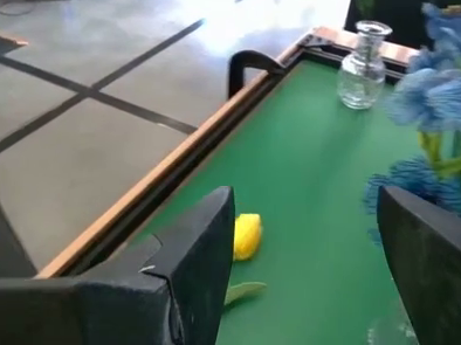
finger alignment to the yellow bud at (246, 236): 3.7 centimeters to the left, then 17.4 centimeters down
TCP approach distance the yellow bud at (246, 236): 23.7 centimeters
